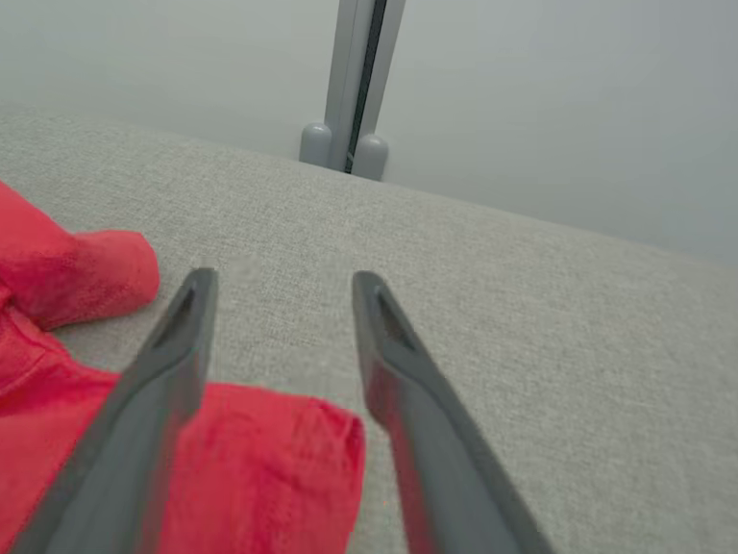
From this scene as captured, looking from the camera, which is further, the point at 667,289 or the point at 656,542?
the point at 667,289

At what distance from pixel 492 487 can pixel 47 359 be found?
0.444 ft

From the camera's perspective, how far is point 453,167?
0.58m

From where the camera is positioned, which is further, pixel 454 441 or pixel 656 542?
pixel 656 542

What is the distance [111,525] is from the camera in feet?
0.18

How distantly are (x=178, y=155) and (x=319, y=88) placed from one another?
0.29 meters

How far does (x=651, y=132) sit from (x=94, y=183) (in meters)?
0.52

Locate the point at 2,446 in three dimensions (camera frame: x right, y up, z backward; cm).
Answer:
(-10.4, -4.9, -11.9)

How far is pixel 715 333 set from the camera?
258 mm

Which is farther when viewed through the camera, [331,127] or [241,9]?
[331,127]

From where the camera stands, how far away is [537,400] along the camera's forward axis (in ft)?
0.66

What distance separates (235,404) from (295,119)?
47.5 cm

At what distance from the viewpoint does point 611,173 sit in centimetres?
54.7

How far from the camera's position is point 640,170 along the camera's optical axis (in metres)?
0.54

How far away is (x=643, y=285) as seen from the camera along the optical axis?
0.908 feet

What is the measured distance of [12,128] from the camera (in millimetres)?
275

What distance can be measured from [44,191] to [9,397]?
145 millimetres

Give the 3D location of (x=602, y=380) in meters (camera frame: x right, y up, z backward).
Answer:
(0.098, -0.044, -0.218)

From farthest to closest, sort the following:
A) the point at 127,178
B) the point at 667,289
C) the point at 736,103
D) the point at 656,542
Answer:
the point at 736,103, the point at 667,289, the point at 127,178, the point at 656,542

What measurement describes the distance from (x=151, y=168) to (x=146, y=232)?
68 mm

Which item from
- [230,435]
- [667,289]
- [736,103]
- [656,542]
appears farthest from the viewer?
[736,103]

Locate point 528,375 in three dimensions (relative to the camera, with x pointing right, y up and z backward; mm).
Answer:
(66, -41, -210)

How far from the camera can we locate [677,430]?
20.8 centimetres
